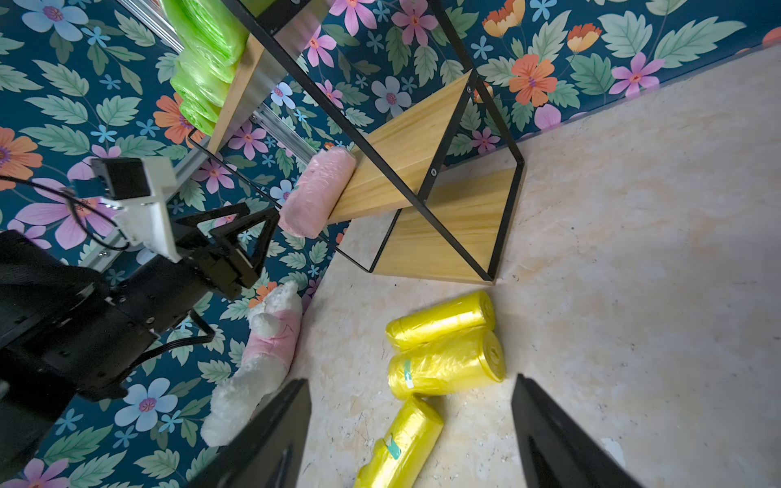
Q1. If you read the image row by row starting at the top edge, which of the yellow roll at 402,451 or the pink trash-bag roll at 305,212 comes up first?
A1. the pink trash-bag roll

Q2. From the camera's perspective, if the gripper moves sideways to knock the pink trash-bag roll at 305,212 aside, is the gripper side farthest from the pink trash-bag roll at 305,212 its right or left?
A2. right

